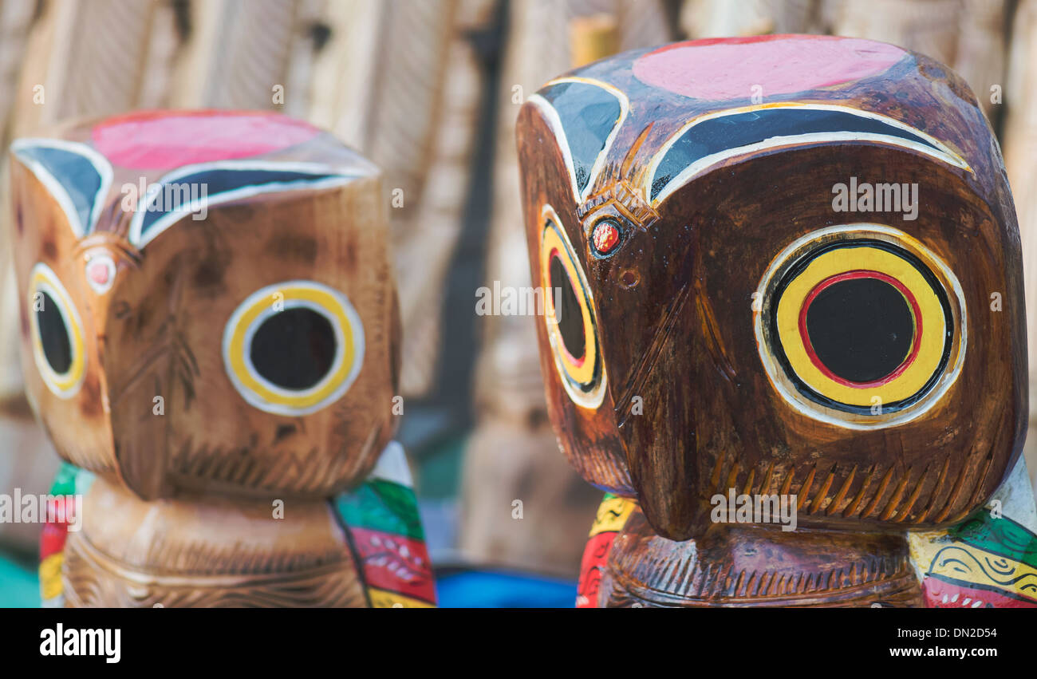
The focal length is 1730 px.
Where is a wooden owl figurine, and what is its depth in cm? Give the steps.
Position in the image: (214, 364)
Edge pixels: (147, 115), (276, 605)
Apparent size = √((276 − 147)² + (605 − 115)²) = 507 px
Actual size ≈ 11.0 cm
Depth = focal length × actual size ÷ apparent size = 1730 × 11.0 ÷ 507 = 37.5 cm
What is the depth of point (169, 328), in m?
0.365
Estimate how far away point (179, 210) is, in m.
0.359
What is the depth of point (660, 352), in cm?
30.4
